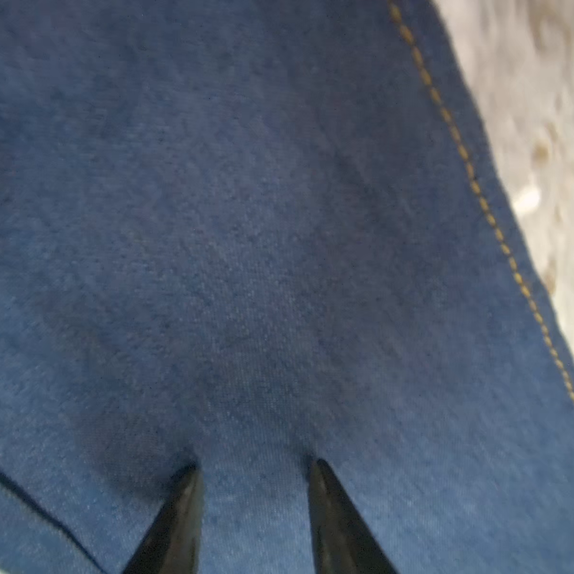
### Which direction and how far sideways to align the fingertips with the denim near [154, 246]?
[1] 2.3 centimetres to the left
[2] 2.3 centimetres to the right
[1] 2.3 centimetres to the left

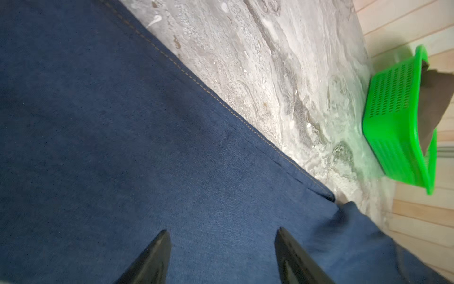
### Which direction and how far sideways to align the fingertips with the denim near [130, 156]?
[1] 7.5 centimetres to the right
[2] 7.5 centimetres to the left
[2] 7.5 centimetres to the left

